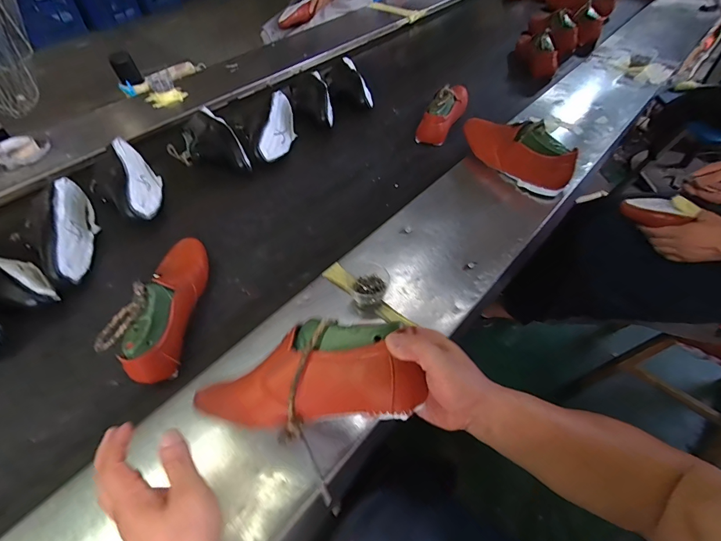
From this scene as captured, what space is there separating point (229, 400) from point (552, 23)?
151.5 centimetres

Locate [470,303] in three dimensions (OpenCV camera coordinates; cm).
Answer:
(16.9, 5.0, 58.1)

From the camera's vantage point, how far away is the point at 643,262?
33.69 inches

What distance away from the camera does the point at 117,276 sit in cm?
69.2

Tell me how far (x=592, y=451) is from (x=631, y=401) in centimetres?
110.9

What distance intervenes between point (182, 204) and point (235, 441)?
0.545 metres

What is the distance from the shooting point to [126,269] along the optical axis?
2.298 ft

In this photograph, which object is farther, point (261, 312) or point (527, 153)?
point (527, 153)

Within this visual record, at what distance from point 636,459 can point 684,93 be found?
1.339 m

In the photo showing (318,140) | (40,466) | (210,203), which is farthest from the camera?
(318,140)

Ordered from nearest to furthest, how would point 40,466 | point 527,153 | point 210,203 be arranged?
1. point 40,466
2. point 527,153
3. point 210,203

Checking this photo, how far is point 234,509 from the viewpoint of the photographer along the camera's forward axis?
0.424 meters

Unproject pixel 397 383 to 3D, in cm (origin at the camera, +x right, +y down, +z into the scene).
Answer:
(3.2, 9.8, 33.2)

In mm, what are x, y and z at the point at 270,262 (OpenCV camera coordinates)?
(-154, -13, 649)

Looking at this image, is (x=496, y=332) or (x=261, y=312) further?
(x=496, y=332)

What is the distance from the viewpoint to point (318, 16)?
1.590 meters

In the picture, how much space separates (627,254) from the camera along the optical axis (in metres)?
0.863

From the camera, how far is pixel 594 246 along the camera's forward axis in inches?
34.65

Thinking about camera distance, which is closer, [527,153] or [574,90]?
[527,153]

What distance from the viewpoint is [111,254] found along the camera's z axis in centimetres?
71.5

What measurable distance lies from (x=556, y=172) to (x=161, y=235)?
774 millimetres

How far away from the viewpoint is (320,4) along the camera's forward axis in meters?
1.604

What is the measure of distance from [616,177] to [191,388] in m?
2.122
